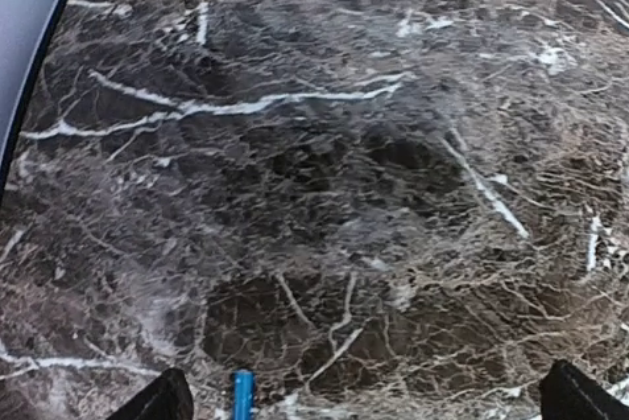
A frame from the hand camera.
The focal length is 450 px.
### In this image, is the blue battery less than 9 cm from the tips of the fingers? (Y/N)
N

